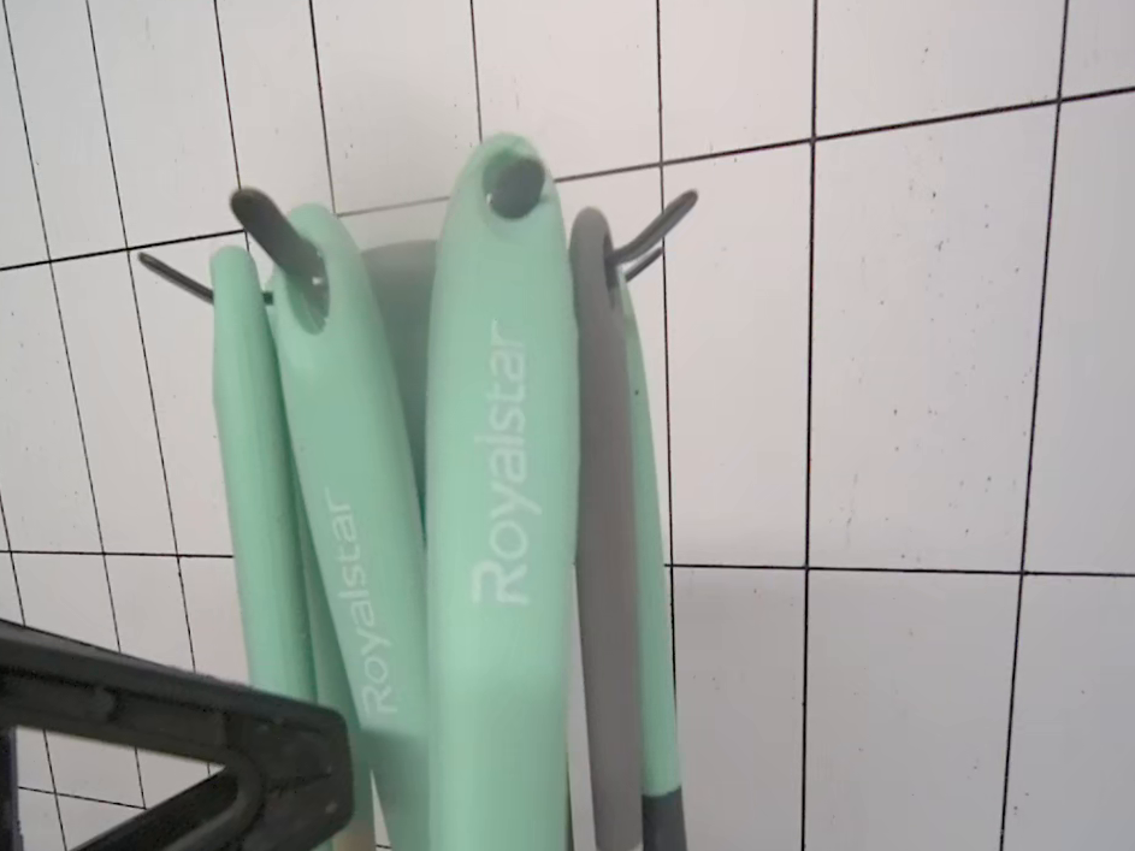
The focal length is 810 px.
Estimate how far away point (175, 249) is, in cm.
43.2
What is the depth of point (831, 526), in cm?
34.3
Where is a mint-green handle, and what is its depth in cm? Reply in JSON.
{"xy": [502, 347], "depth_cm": 8.1}
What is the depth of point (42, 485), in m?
0.509
